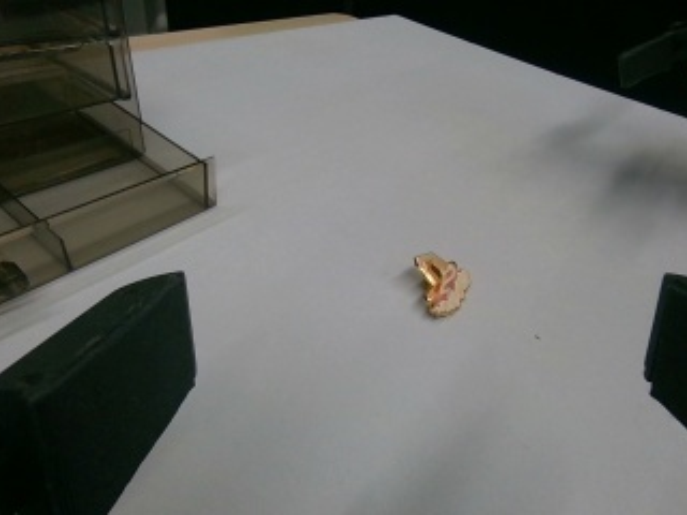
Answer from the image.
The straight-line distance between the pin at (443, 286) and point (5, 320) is 185 mm.
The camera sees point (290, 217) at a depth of 268 mm.
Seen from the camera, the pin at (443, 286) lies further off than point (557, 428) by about 44 mm.
